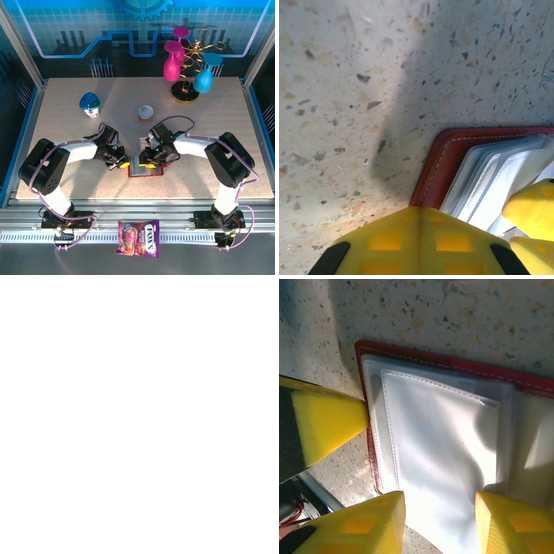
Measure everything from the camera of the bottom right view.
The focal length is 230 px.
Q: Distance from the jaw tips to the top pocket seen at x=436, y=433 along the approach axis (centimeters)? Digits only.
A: 1.6
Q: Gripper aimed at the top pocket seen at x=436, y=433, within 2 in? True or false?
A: True.
